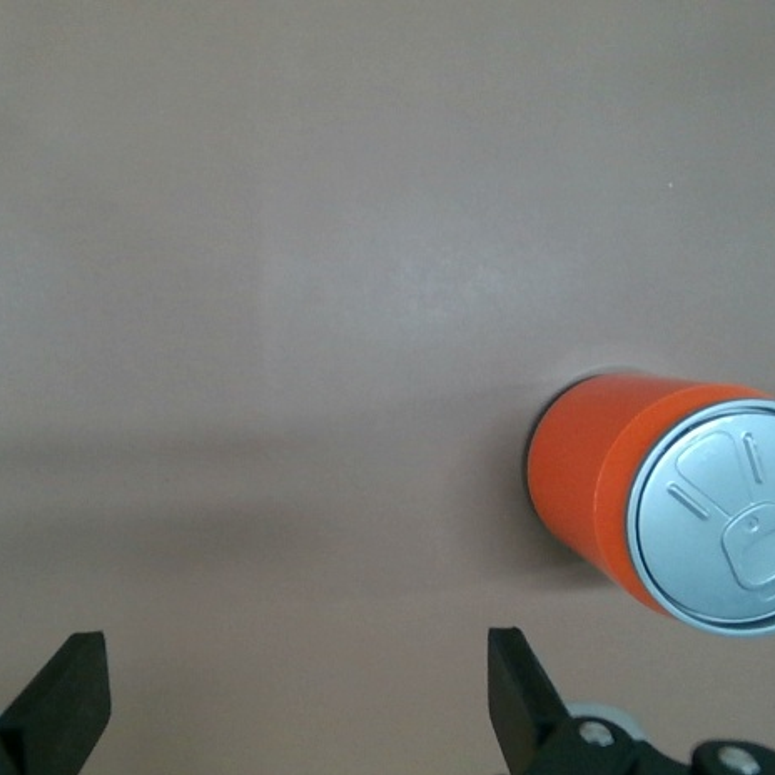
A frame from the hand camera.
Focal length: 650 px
<question>For the next grasp on the orange can, shift left or shift right?</question>
<answer>right</answer>
<question>How far should the end effector advance along its axis to be level with the orange can? I need it in cm. No need to be exact.</question>
<answer>26</answer>
